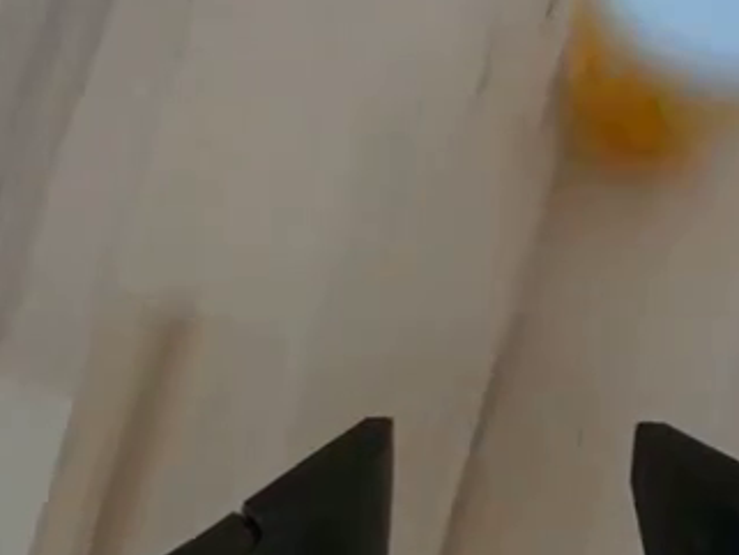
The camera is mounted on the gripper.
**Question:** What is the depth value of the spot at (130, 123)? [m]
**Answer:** The distance from the camera to the spot at (130, 123) is 0.188 m.

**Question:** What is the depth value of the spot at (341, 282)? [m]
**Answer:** The distance from the camera to the spot at (341, 282) is 0.177 m.

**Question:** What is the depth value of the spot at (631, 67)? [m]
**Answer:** The distance from the camera to the spot at (631, 67) is 0.122 m.

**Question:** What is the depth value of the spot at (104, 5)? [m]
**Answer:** The distance from the camera to the spot at (104, 5) is 0.192 m.

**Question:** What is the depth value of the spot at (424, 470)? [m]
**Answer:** The distance from the camera to the spot at (424, 470) is 0.170 m.

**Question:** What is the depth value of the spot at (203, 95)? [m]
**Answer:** The distance from the camera to the spot at (203, 95) is 0.186 m.

